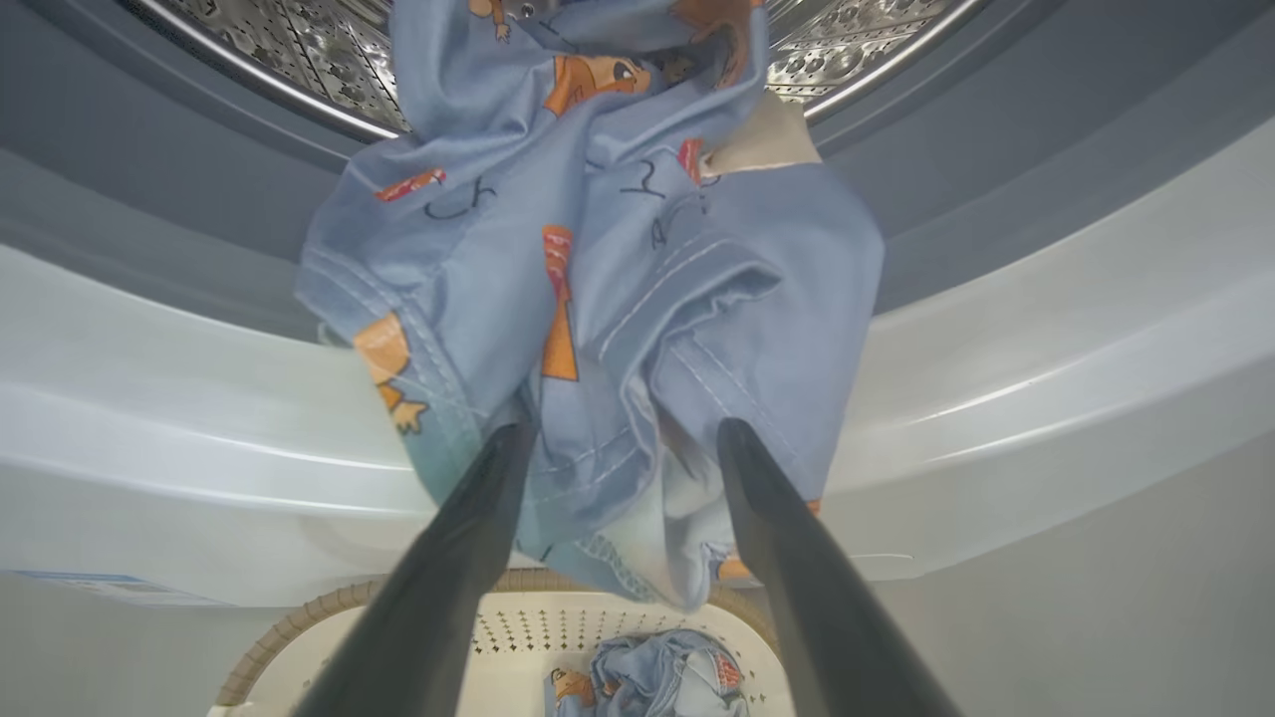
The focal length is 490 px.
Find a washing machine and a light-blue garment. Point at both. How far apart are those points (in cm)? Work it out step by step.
Washing machine: at (1042, 130), depth ≈ 10.4 cm
Light-blue garment: at (705, 305), depth ≈ 9.8 cm
Offset in the image plane ≈ 8.6 cm
Depth offset = 10.4 - 9.8 = 0.6 cm
Distance = √(offset in the image plane² + depth offset²) = √(8.6² + 0.6²) = 8.6 cm
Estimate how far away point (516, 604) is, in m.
0.282
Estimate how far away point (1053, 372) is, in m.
0.152
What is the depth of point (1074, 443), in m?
0.170
